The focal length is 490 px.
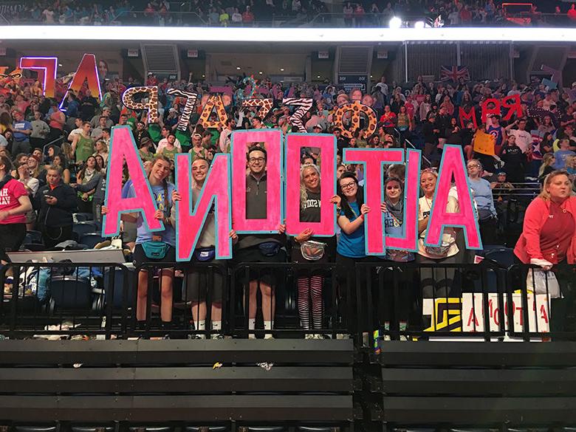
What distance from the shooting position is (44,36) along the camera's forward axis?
7.92 metres

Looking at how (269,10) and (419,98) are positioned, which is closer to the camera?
(419,98)

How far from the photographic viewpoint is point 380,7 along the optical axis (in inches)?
1030

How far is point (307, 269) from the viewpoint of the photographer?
486cm

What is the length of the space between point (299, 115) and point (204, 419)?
8.42m

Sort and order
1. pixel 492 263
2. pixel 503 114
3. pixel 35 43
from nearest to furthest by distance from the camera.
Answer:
pixel 492 263, pixel 503 114, pixel 35 43

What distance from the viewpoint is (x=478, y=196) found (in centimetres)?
784

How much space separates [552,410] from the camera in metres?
4.36

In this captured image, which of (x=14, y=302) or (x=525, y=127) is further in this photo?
(x=525, y=127)

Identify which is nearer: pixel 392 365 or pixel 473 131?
pixel 392 365

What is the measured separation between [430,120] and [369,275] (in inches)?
390

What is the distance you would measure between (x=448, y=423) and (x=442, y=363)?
1.68ft

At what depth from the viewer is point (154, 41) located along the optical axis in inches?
963

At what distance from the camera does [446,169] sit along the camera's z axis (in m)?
5.35

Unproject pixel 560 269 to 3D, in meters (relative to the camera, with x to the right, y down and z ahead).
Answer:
(2.68, 0.53, 4.80)

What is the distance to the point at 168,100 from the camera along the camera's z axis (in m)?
16.9

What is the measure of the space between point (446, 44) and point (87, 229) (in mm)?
21736

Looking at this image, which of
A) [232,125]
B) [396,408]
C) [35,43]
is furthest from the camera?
[35,43]

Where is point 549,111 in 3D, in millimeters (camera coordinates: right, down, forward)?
(7435, -2978, 13852)

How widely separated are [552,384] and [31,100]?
15066mm

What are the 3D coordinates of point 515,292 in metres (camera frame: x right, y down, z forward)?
(2.35, 0.78, 5.02)

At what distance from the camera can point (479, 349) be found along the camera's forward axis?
4.50 m

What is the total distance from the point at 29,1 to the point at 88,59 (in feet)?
42.5
